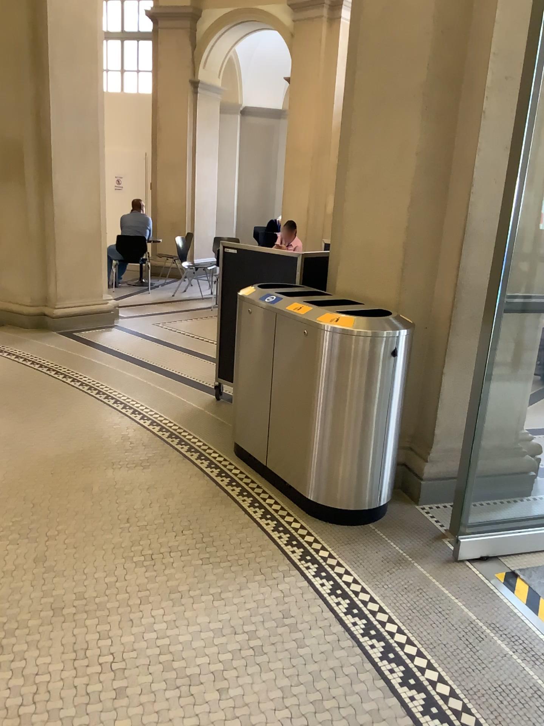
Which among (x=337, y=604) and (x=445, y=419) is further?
(x=445, y=419)

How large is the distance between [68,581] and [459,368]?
2.06 meters

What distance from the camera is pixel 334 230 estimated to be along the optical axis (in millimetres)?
3559

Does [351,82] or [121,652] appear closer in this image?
[121,652]

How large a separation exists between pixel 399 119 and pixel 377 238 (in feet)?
1.99

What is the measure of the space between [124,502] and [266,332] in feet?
3.66

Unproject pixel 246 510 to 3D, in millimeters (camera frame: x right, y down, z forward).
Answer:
(-133, 746, 3010)

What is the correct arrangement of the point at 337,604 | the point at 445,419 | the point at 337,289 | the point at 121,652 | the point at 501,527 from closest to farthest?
1. the point at 121,652
2. the point at 337,604
3. the point at 501,527
4. the point at 445,419
5. the point at 337,289

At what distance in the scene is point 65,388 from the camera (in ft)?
15.1

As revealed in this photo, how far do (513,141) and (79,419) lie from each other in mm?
3045

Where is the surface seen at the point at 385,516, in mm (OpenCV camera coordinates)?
(563, 779, 3031)

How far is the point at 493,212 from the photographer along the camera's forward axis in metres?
2.55

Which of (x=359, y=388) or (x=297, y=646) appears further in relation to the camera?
(x=359, y=388)

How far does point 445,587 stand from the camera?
2.51 meters

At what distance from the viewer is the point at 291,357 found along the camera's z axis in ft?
9.72

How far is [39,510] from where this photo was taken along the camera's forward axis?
289 cm

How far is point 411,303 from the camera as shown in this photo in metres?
3.17

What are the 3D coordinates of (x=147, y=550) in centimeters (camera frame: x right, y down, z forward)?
(-55, 83, 263)

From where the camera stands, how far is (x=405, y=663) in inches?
81.7

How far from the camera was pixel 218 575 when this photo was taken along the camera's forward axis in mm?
2498

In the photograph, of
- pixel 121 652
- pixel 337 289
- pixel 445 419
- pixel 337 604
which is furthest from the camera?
pixel 337 289

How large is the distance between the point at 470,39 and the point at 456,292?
117cm

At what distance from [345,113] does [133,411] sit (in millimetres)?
2381
